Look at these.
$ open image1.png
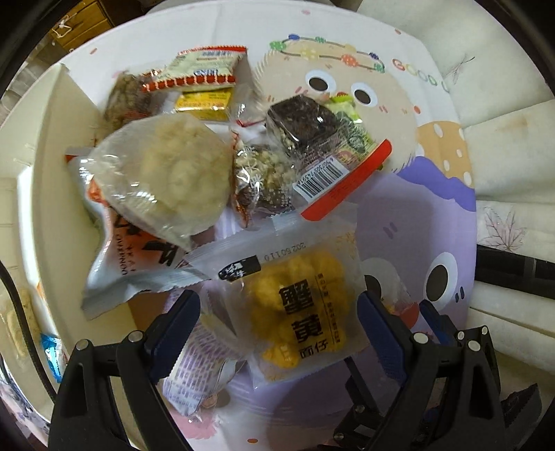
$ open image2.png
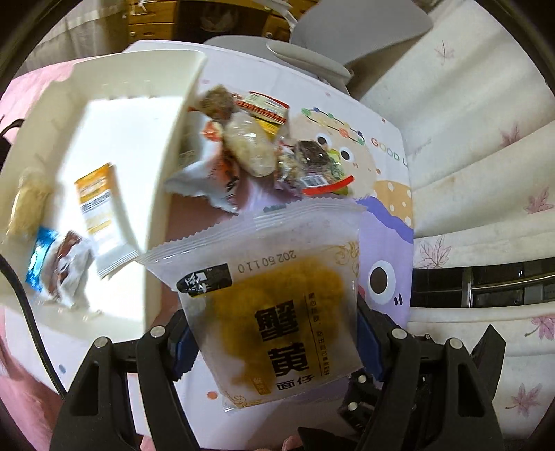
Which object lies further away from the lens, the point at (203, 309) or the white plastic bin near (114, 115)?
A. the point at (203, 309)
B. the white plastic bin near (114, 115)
B.
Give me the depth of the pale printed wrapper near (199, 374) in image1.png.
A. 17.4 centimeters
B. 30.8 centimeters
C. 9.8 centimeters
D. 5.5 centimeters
C.
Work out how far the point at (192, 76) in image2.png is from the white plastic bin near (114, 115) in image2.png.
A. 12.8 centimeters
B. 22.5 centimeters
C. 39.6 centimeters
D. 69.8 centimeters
A.
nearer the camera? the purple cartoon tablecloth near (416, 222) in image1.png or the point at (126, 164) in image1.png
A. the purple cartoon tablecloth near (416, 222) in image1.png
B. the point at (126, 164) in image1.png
B.
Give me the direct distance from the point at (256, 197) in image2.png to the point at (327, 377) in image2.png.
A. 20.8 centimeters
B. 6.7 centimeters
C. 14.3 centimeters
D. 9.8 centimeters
A.
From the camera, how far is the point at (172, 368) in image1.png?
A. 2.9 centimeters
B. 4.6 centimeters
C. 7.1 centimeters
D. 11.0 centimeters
C.
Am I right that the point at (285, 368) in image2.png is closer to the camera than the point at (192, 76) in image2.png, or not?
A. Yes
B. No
A.
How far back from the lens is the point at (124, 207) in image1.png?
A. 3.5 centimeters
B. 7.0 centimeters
B.
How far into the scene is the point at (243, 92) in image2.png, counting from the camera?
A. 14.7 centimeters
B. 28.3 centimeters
B.
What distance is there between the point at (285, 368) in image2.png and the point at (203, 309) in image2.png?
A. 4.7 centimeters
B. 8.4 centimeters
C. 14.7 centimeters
A.
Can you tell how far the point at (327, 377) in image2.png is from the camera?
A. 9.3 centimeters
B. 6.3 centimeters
A.
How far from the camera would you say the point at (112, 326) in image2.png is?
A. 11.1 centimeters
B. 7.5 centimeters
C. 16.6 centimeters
C.
